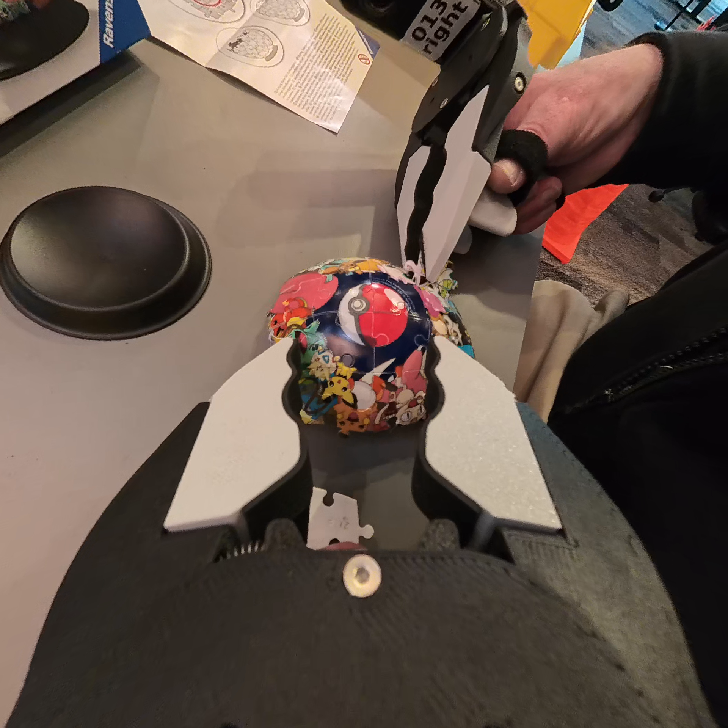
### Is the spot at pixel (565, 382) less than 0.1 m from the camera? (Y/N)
N

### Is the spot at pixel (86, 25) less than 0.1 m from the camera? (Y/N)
N

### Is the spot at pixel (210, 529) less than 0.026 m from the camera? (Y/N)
N

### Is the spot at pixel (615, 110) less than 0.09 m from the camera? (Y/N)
N

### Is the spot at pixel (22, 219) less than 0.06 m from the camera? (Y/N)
N

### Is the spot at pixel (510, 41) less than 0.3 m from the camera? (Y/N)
Y

